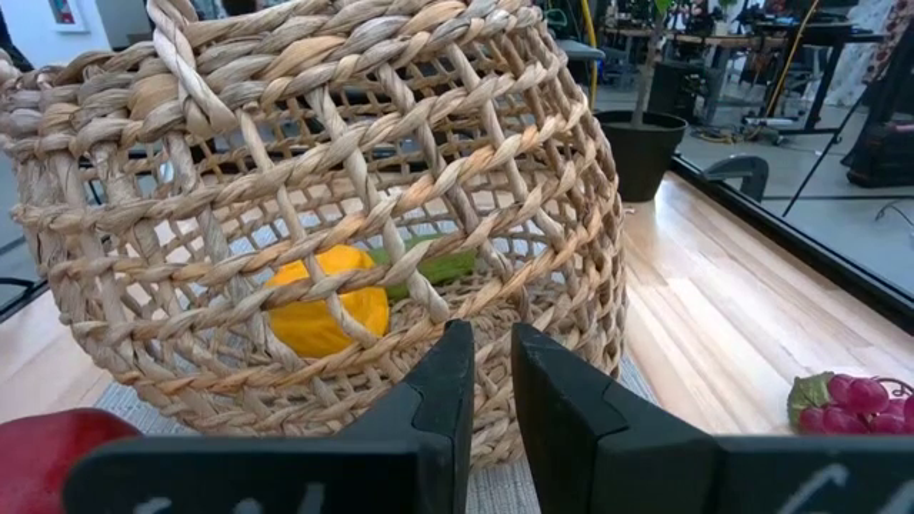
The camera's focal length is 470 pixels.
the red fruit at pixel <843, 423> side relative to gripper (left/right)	Right
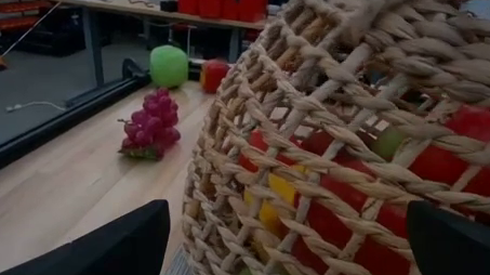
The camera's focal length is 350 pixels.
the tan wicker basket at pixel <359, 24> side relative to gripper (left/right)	Right
